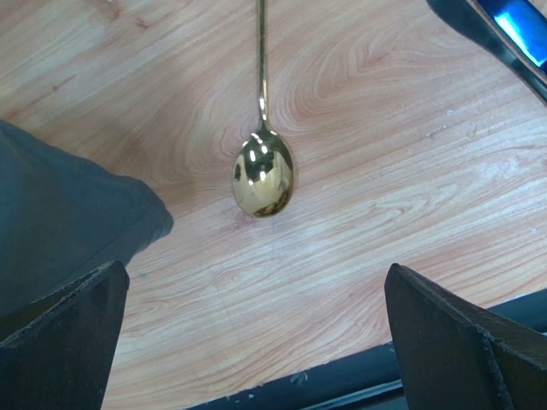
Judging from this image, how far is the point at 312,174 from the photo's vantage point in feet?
0.988

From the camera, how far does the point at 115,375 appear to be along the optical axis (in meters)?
0.354

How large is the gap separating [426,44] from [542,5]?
0.063 m

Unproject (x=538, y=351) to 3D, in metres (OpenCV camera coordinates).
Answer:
(0.046, 0.025, 0.081)

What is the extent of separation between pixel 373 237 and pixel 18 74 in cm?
26.6

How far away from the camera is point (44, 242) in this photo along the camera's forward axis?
0.634 feet

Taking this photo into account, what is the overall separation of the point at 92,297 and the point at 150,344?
0.245 metres

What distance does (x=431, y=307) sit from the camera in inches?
4.37

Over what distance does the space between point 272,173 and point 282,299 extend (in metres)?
0.095

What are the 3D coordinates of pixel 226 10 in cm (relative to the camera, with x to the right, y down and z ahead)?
(-3.0, -12.0, 29.0)

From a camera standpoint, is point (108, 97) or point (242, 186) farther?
point (108, 97)

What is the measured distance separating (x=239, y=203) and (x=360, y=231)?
0.265 ft

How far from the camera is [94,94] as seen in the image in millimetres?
313

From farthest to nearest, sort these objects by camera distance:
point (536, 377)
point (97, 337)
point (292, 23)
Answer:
point (292, 23)
point (97, 337)
point (536, 377)

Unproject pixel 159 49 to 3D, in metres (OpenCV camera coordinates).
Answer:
(-0.074, -0.101, 0.301)

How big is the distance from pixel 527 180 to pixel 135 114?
0.822 feet

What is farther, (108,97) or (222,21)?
(108,97)

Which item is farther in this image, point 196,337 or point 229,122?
point 196,337

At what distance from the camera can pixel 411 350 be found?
4.84 inches

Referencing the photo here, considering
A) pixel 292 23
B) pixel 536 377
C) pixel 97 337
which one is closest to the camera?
pixel 536 377

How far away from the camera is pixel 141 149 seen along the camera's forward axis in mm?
315

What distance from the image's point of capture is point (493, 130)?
0.280 meters

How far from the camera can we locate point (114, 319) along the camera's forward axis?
13.5cm
